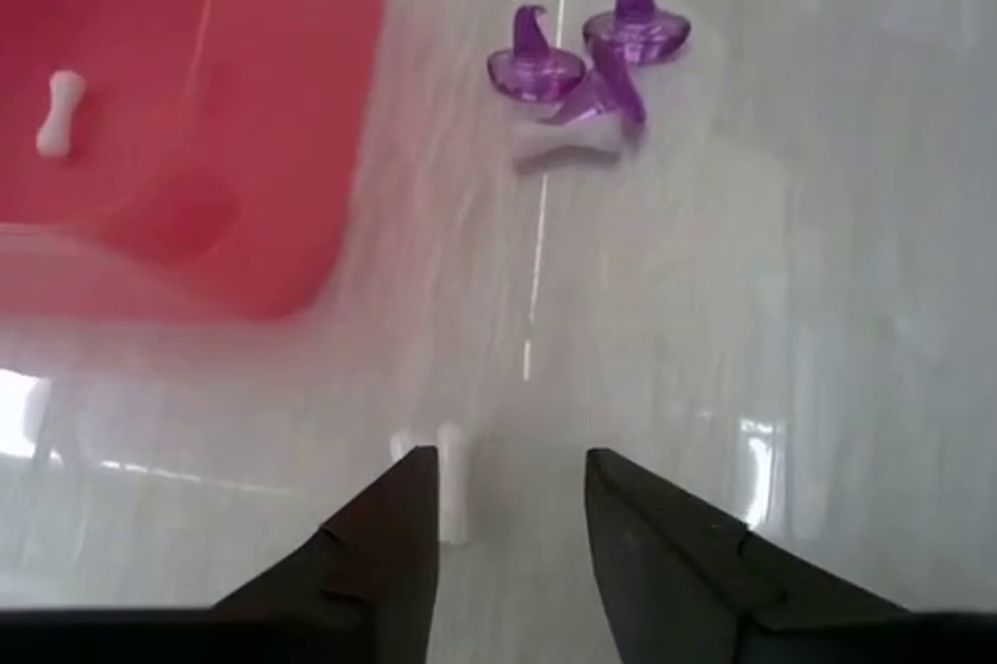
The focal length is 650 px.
Input: If this photo were rotated 180 degrees, would the white bone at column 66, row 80 end up left of centre?
A) no
B) yes
Output: A
Input: If the gripper's lateral error is its position minus the white bone's, with rightward positive in the camera view, is that error negative or positive?
A) positive
B) negative
Output: A
Input: Laying a cloth over one half of the frame, left or right, which half leaves the part of the pink plastic bin at column 178, row 227 uncovered?
A) right
B) left
Output: A
